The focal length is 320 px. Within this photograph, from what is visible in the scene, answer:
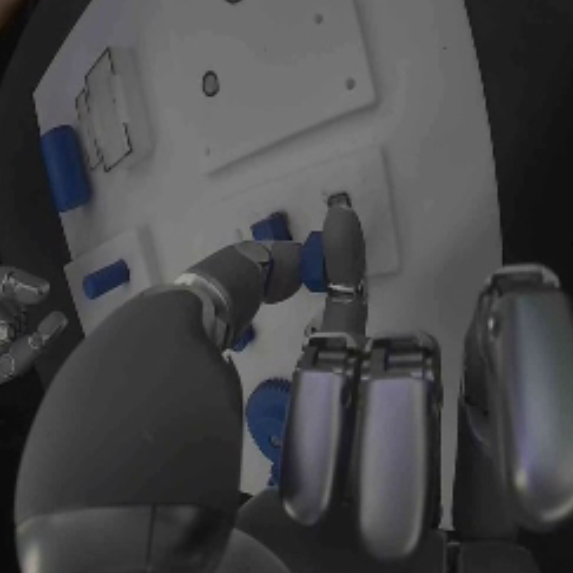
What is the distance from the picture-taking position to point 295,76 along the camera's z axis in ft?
0.50

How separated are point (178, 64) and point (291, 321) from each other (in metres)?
0.15

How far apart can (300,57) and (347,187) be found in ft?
0.19

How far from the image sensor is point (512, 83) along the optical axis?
0.387 ft

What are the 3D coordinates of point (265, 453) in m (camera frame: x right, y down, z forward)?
(-0.015, 0.097, 0.218)

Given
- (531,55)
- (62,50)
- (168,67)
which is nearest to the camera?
(531,55)

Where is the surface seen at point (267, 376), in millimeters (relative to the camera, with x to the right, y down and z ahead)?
(-13, 51, 223)

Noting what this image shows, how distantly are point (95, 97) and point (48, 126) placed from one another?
0.435 ft

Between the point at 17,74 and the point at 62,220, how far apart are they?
204 mm

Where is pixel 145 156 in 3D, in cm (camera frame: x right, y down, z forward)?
(-10.7, -8.0, 22.1)

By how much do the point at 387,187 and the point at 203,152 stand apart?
0.364 feet

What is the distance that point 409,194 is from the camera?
0.496 ft

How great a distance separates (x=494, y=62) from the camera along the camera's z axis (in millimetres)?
119

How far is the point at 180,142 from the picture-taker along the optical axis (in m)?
0.20

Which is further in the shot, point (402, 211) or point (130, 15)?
point (130, 15)

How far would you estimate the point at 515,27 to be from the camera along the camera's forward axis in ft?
0.36

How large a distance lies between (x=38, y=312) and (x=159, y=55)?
0.42 meters

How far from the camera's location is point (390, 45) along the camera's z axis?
5.31 inches

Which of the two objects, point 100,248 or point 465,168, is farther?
point 100,248

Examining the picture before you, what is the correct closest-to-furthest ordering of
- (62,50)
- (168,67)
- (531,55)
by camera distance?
(531,55) < (168,67) < (62,50)

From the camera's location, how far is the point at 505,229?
136 mm

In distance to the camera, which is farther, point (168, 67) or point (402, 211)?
point (168, 67)

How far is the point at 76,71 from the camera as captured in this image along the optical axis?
0.773 ft
